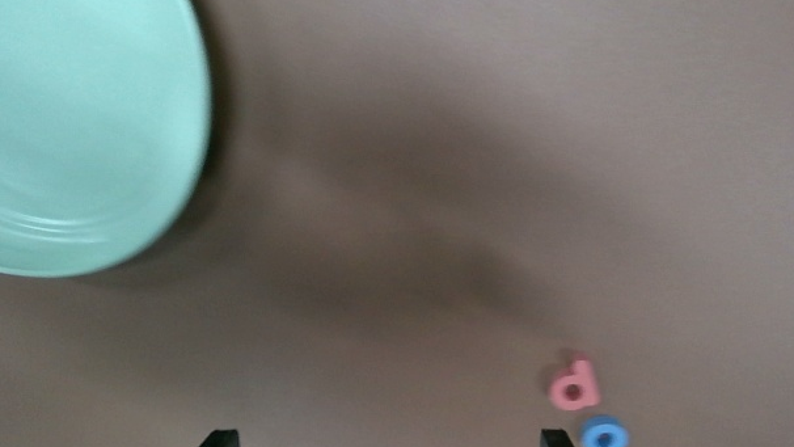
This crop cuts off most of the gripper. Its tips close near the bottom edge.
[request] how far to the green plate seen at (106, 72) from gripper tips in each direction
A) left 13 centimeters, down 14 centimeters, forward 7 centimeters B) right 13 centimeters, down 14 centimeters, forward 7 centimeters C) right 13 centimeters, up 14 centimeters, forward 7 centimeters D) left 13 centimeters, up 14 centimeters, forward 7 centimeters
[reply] D) left 13 centimeters, up 14 centimeters, forward 7 centimeters
